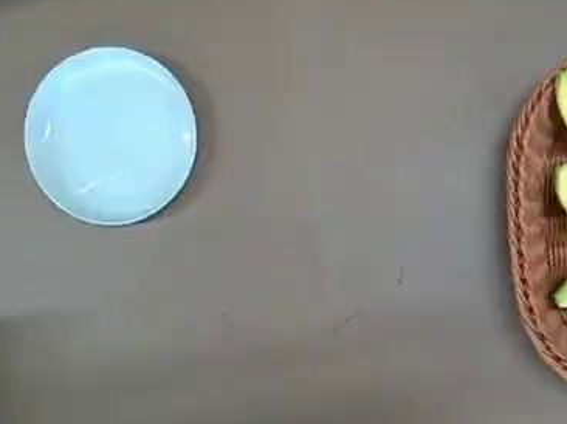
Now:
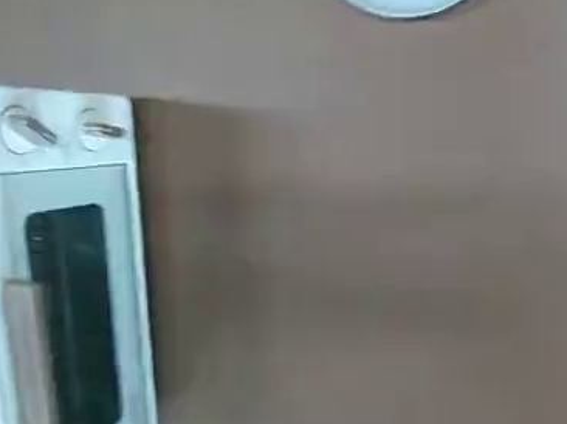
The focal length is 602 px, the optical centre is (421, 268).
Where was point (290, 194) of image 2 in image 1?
[57, 383]
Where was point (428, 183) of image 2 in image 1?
[173, 347]
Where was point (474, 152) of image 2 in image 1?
[205, 315]
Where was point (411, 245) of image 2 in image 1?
[171, 402]
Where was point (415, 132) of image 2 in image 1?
[154, 309]
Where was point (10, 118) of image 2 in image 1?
out of view
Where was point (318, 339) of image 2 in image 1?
out of view
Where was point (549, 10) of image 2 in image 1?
[236, 199]
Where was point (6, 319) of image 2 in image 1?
out of view
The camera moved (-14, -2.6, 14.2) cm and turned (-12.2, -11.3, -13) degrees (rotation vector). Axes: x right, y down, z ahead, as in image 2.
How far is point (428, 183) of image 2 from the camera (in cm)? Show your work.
Match in image 1: (173, 347)
Lens distortion: small
Corrected for the turn = (173, 347) rotated by (12.2, 11.3, 13) degrees = (305, 176)
Shift in x = 305 - 428 = -123 px
Pixels from centre = 305 - 421 = -116 px
Depth = (focal length · move right - pixels from centre · move ahead) / shift = (602 · (-14) - (-116) · 14.2) / (-123) = (-8428 - (-1647.2)) / (-123) = -6780.8 / (-123) = 55.1 cm
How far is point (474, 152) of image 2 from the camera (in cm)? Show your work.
Match in image 1: (205, 315)
Lens distortion: small
Corrected for the turn = (205, 315) rotated by (12.2, 11.3, 13) degrees = (339, 153)
Shift in x = 339 - 474 = -135 px
Pixels from centre = 339 - 421 = -82 px
Depth = (focal length · move right - pixels from centre · move ahead) / shift = (602 · (-14) - (-82) · 14.2) / (-135) = (-8428 - (-1164.4)) / (-135) = -7263.6 / (-135) = 53.8 cm
